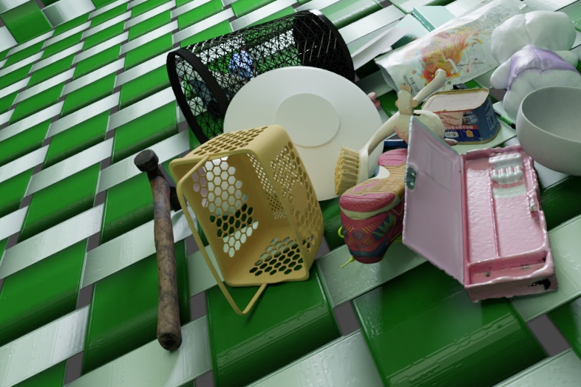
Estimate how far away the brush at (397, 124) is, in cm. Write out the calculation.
Edge pixels: (444, 70), (335, 194)
Actual size across the view ≈ 23.2 cm
Size in the image = √((444 − 335)² + (194 − 70)²) = 165 px
Focal length ≈ 680 px
Depth = focal length × actual size ÷ size in the image = 680 × 23.2 ÷ 165 = 95.6 cm
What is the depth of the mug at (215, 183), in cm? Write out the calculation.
Edge pixels: (205, 162), (231, 214)
Actual size across the view ≈ 8.7 cm
Size in the image = √((231 − 205)² + (214 − 162)²) = 58 px
Depth = focal length × actual size ÷ size in the image = 680 × 8.7 ÷ 58 = 102.0 cm
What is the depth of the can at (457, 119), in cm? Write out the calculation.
Edge pixels: (422, 108), (493, 108)
Actual size across the view ≈ 9.9 cm
Size in the image = 493 − 422 = 71 px
Depth = focal length × actual size ÷ size in the image = 680 × 9.9 ÷ 71 = 94.8 cm
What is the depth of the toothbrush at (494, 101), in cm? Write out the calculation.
Edge pixels: (453, 85), (515, 126)
Actual size across the view ≈ 10.8 cm
Size in the image = √((515 − 453)² + (126 − 85)²) = 74 px
Depth = focal length × actual size ÷ size in the image = 680 × 10.8 ÷ 74 = 99.2 cm
